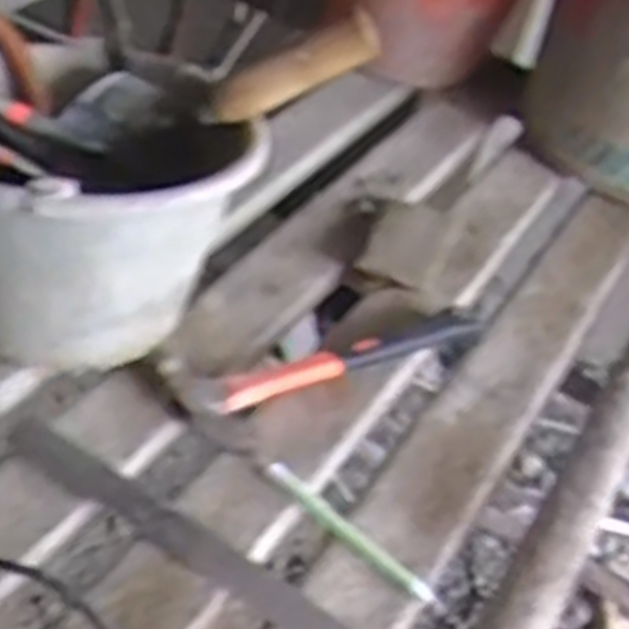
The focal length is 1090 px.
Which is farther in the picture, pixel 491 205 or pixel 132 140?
pixel 491 205

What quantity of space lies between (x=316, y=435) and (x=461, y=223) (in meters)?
0.345

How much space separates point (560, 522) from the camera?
0.725 metres

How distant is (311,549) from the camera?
0.678 m

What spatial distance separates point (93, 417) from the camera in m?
0.733

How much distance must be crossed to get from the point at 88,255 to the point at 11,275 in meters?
0.053

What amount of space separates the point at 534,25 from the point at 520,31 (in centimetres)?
5.0

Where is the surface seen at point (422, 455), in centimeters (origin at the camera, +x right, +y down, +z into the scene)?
(7.5, 9.8, 76.9)

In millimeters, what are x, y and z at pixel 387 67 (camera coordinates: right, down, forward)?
(85, -290, 1279)

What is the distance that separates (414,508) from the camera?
2.357ft

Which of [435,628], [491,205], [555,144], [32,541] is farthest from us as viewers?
[435,628]

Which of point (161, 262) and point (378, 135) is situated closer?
point (161, 262)

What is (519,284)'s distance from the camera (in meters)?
0.957

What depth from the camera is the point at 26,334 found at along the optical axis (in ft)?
2.354

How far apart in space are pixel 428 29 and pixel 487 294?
0.385m

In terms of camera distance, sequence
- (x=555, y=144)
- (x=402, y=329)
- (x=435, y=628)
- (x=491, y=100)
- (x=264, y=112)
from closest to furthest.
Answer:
(x=264, y=112) < (x=402, y=329) < (x=555, y=144) < (x=491, y=100) < (x=435, y=628)

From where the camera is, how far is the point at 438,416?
31.46 inches

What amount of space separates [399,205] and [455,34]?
250 millimetres

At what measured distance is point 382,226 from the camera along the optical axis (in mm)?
976

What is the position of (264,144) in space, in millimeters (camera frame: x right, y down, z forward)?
(-34, -115, 732)

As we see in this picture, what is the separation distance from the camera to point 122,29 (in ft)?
2.634

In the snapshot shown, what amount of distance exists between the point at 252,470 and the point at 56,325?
0.161 m

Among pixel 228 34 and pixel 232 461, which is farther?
pixel 228 34
